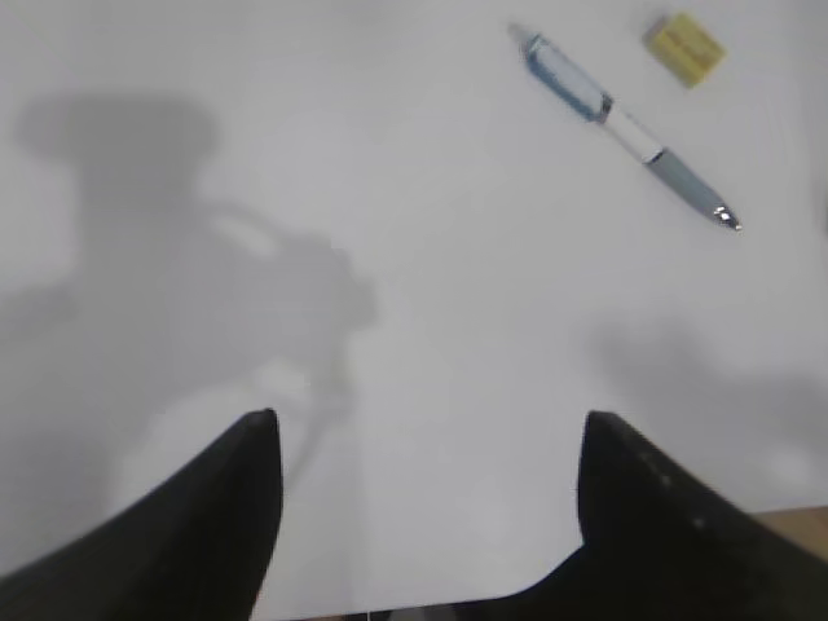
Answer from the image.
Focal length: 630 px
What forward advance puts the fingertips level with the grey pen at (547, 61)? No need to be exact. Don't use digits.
nine inches
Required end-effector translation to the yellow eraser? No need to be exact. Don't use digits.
five inches to the right; three inches up; nine inches forward
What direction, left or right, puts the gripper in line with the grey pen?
right
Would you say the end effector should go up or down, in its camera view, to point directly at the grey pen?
up
